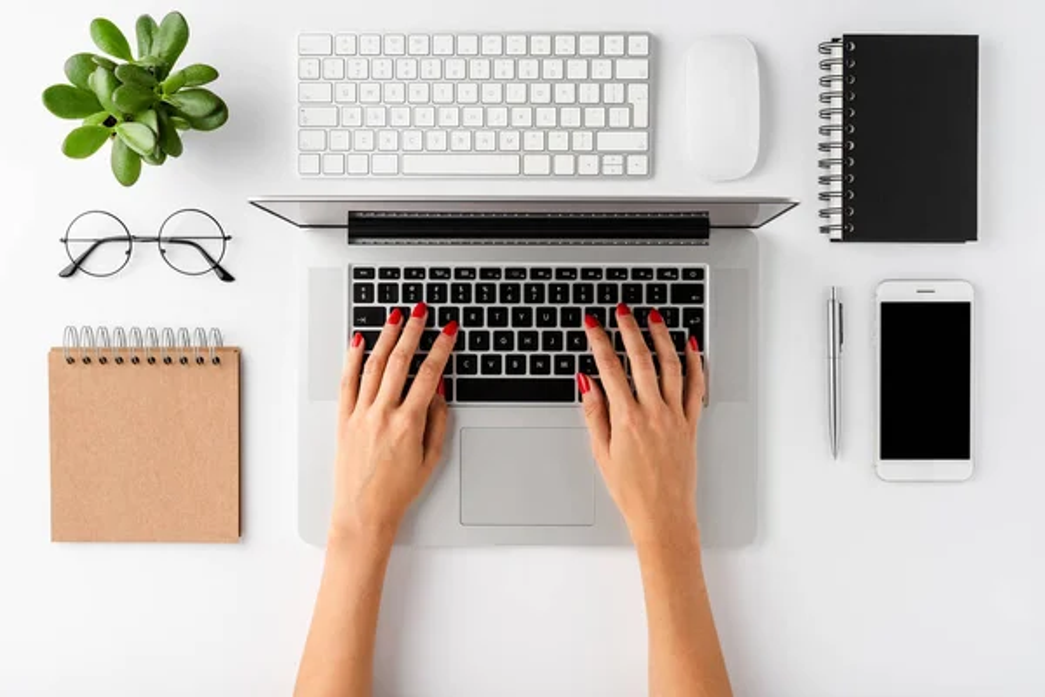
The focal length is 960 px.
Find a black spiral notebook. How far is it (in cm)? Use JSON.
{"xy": [899, 138], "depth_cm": 74.7}
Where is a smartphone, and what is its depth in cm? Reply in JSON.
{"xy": [925, 380], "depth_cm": 76.2}
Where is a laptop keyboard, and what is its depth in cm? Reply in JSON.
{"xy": [526, 318], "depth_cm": 74.6}
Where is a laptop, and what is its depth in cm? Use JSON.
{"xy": [528, 349], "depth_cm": 74.7}
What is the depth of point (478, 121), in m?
0.763
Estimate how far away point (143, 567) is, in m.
0.769
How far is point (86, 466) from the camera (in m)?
0.759
